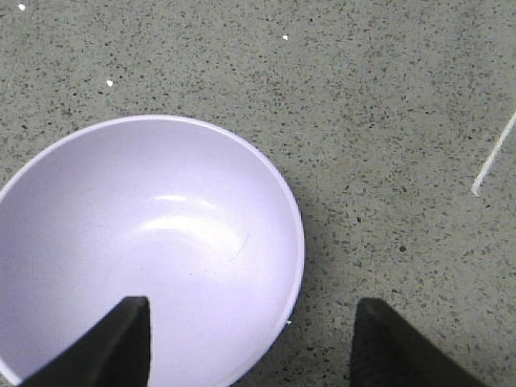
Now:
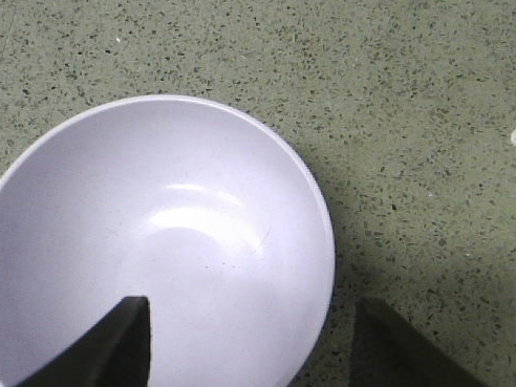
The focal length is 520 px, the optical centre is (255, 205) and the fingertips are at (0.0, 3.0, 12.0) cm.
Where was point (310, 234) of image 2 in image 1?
[285, 241]
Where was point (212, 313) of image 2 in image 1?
[195, 314]
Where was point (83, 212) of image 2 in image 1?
[77, 223]
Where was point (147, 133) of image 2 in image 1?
[137, 150]
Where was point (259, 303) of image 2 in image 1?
[238, 304]
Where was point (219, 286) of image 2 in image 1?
[202, 289]
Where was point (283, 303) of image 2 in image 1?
[260, 303]
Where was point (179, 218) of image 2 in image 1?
[167, 228]
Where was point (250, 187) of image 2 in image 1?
[230, 198]
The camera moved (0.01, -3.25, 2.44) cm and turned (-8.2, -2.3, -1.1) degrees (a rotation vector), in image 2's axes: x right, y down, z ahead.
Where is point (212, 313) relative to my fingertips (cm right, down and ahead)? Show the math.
In image 1: (195, 314)
Lens distortion: small
Corrected for the turn = (195, 314) rotated by (8.2, 2.3, 1.1) degrees = (216, 237)
Parallax in y = 237 - 313 = -76 px
Pixels from centre = 237 - 205 = 32 px
Depth = (focal length × move down - pixels from centre × move ahead) / parallax = (520 × (-3.25) - 32 × 2.44) / (-76) = (-1690 - 78.08) / (-76) = -1768.08 / (-76) = 23.3 cm
Right of the camera = (x - centre x) × depth / focal length = (212 - 255) × 23.3 / 520 = -1.9 cm
Down from the camera = (y - centre y) × depth / focal length = (313 - 205) × 23.3 / 520 = 4.8 cm
From the fingertips = (right, down, depth) - fingertips = (-1.9, 4.8, 23.3) - (0.0, 3.0, 12.0) = (-1.9, 1.8, 11.3) cm
Would the fingertips close on that exact spot? no
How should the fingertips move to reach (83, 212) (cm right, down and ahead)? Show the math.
In image 1: (77, 223)
Lens distortion: small
Corrected for the turn = (77, 223) rotated by (8.2, 2.3, 1.1) degrees = (100, 145)
Parallax in y = 145 - 212 = -67 px
Pixels from centre = 145 - 205 = -60 px
Depth = (focal length × move down - pixels from centre × move ahead) / parallax = (520 × (-3.25) - (-60) × 2.44) / (-67) = (-1690 - (-146.4)) / (-67) = -1543.6 / (-67) = 23.0 cm
Right of the camera = (x - centre x) × depth / focal length = (83 - 255) × 23.0 / 520 = -7.6 cm
Down from the camera = (y - centre y) × depth / focal length = (212 - 205) × 23.0 / 520 = 0.3 cm
From the fingertips = (right, down, depth) - fingertips = (-7.6, 0.3, 23.0) - (0.0, 3.0, 12.0) = (-7.6, -2.7, 11.0) cm
Would the fingertips close on that exact spot? no
